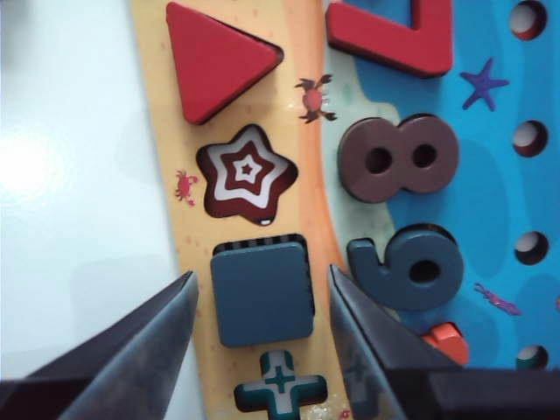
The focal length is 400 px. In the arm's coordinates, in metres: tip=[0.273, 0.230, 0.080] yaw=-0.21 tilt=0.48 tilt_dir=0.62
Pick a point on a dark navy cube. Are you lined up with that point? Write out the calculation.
Dark navy cube: pixel (263, 293)
Spot straight below the gripper: (261, 279)
Gap right in the picture ≈ 0.002 m
Gap up in the picture ≈ -0.006 m
Picture right, in the arm's axes = (cos(yaw), sin(yaw)) = (cos(-0.21), sin(-0.21)) = (0.978, -0.208)
Picture up, in the arm's axes = (-sin(yaw), cos(yaw)) = (0.208, 0.978)
Move = gap right · picture right + gap up · picture up = 0.002 · (0.978, -0.208) + (-0.006) · (0.208, 0.978) = (0.001, -0.006) m
Target = tip + move = (0.273, 0.230) + (0.001, -0.006) = (0.274, 0.224) m
Length of the move = √(0.001² + (-0.006)²) = 0.006 m
Lined up (within 0.02 m)? 0.006 < 0.02, so yes
